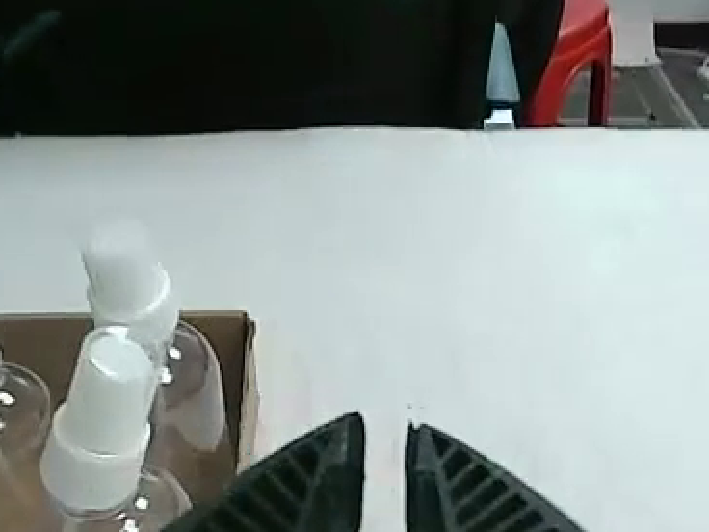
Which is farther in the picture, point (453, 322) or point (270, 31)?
point (270, 31)

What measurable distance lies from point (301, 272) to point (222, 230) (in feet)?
0.176

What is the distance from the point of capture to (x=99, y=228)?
0.458 metres

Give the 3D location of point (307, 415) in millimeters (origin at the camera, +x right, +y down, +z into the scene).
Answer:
(-20, 62, 361)

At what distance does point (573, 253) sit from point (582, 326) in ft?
0.176

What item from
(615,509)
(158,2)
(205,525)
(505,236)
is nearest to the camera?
(205,525)

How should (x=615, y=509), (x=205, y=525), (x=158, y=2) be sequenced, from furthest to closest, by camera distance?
(x=158, y=2) > (x=615, y=509) > (x=205, y=525)

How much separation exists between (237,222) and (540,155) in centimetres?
18.1

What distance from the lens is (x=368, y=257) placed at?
1.435 feet

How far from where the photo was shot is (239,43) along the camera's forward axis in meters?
0.688

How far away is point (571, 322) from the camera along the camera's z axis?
15.72 inches

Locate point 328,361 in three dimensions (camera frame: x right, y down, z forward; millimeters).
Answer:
(-11, 42, 383)

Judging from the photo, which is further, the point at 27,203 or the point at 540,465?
the point at 27,203

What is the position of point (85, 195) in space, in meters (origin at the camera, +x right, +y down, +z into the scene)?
(-0.142, -0.037, 0.479)

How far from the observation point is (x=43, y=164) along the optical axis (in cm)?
50.0

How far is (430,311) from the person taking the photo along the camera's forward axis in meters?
0.407

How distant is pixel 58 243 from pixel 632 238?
11.52 inches

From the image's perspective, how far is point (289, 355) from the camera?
387mm

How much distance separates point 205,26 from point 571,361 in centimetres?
42.6

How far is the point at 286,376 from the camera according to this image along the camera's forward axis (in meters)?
0.377

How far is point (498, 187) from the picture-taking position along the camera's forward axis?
0.480 m

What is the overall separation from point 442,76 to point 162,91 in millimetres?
225

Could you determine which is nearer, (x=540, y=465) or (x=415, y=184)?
(x=540, y=465)
